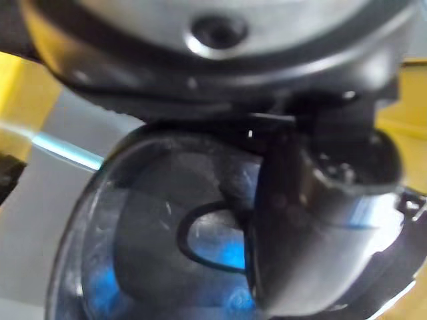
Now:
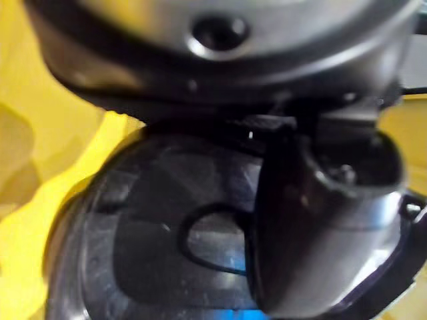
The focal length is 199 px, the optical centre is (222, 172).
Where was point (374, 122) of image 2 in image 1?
on the gripper
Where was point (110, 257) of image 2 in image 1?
moved
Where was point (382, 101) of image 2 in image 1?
on the gripper
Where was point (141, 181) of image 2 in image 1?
moved
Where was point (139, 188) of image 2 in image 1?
moved
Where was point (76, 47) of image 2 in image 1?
on the gripper
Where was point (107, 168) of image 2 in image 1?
on the gripper
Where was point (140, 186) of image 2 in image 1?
moved
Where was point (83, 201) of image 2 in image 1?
on the gripper
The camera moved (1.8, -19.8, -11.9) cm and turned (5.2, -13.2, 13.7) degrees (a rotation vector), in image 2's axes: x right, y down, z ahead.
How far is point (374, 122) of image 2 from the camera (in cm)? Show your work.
Same point in image 1: it moves with the camera, so can't triangulate
Estimated depth ≈ 4.8 cm
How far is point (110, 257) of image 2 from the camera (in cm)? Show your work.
Same point in image 1: it moved, so can't triangulate
Estimated depth ≈ 8.8 cm
